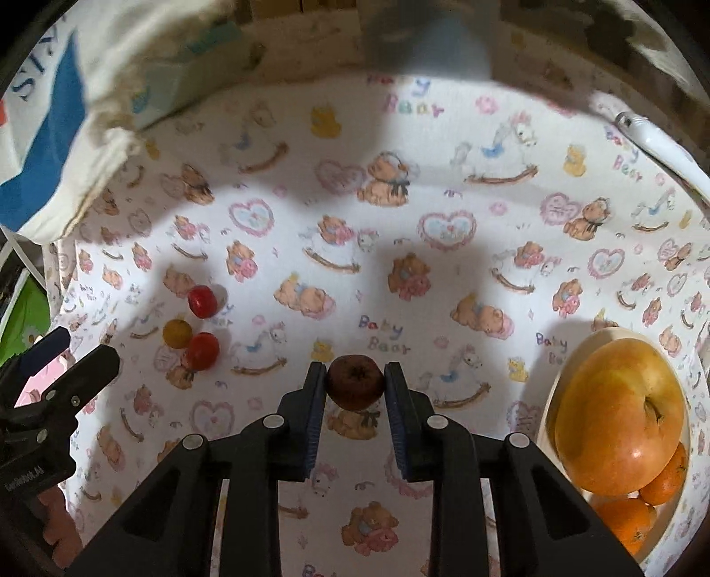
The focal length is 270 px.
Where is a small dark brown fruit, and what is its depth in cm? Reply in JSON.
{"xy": [355, 382], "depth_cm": 11.1}
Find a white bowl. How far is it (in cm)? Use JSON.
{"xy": [550, 400], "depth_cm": 11.4}
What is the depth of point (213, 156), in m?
0.135
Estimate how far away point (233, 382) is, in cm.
16.6
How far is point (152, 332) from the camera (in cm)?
19.4
